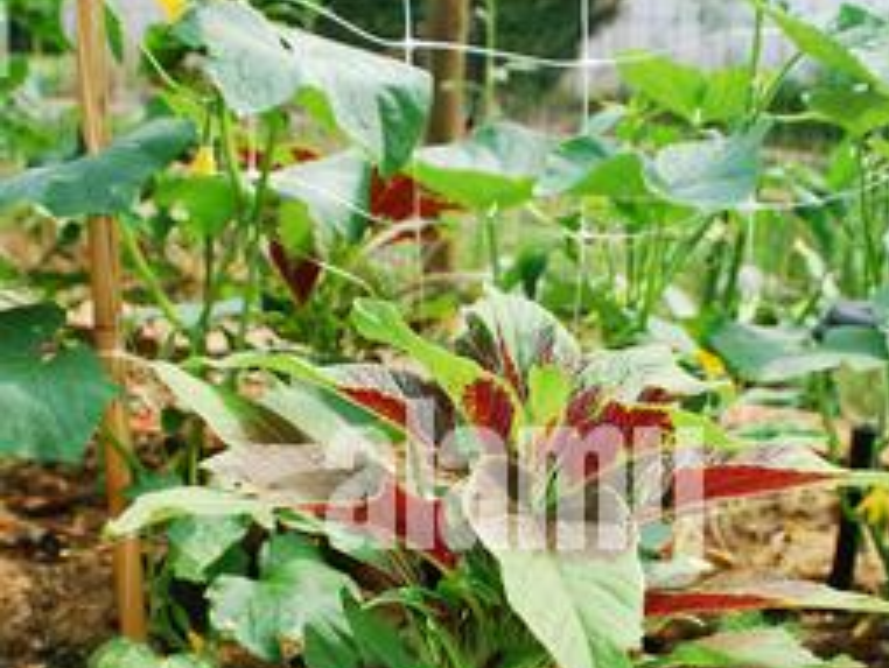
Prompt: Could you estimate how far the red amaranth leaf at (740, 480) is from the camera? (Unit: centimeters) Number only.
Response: 144.1

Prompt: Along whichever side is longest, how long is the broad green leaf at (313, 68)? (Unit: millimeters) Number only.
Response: 176

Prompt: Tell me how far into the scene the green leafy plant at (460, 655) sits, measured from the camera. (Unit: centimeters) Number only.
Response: 147.5

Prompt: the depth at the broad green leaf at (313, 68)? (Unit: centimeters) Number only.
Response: 167.2

